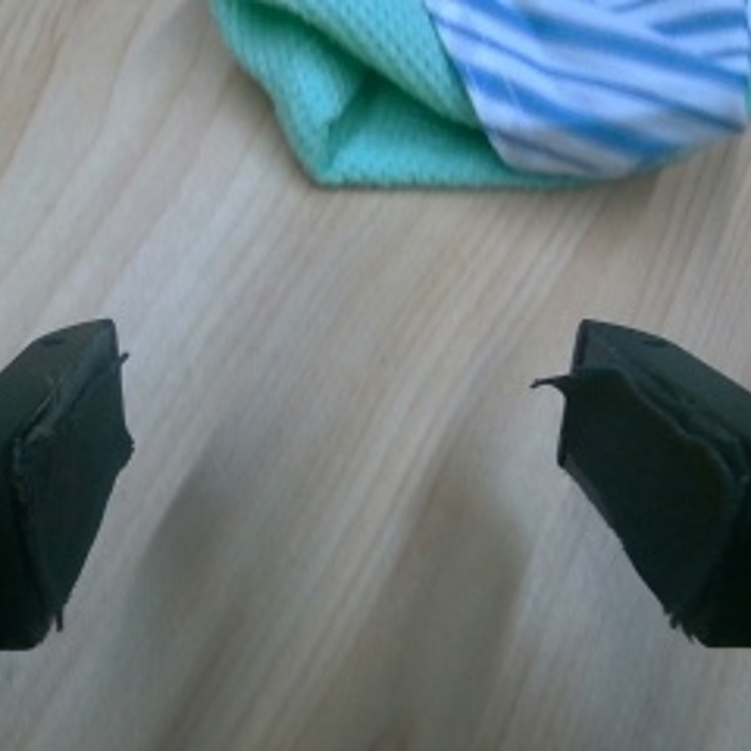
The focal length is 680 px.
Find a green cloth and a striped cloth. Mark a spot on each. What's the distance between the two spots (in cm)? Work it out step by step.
Green cloth: pixel (345, 57), depth ≈ 14.1 cm
Striped cloth: pixel (602, 79), depth ≈ 12.7 cm
Difference in the image plane ≈ 4.9 cm
Depth difference = 14.1 - 12.7 = 1.4 cm
Straight-line distance = √(difference in the image plane² + depth difference²) = √(4.9² + 1.4²) = 5.1 cm
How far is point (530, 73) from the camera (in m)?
0.13
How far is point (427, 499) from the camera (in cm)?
11.8
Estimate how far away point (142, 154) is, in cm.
14.8
